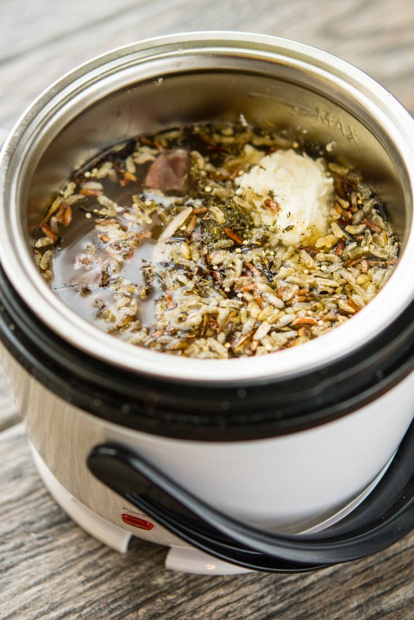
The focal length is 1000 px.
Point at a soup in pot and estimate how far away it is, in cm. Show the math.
Pixel: (216, 242)
Endpoints: (33, 242), (395, 242)
Size in pixels = 395 - 33 = 362 px
True size ≈ 12.5 cm
Distance = focal length × true size / size in pixels = 1000 × 12.5 / 362 = 34.5 cm
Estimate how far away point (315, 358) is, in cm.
27.1
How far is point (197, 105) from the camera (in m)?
0.380
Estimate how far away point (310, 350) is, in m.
0.274
